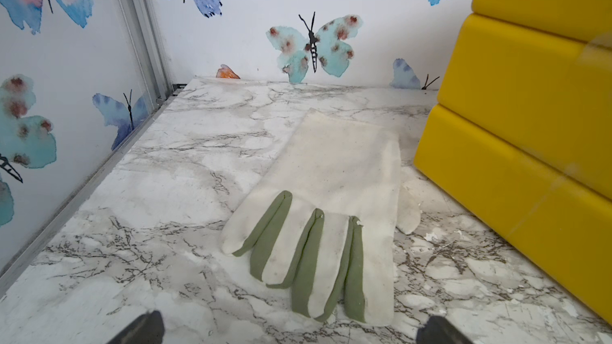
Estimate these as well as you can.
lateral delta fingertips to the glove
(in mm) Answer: 22 to the right
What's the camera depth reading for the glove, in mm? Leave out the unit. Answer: 239
